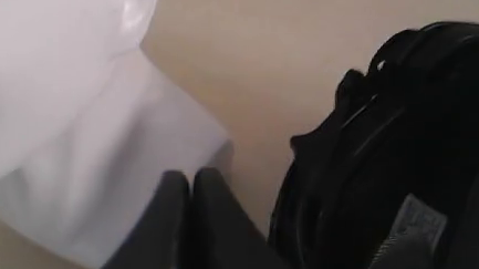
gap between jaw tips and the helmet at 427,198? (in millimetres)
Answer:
Around 251 millimeters
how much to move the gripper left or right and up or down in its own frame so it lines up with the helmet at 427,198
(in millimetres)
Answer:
141 millimeters to the right / 116 millimeters down
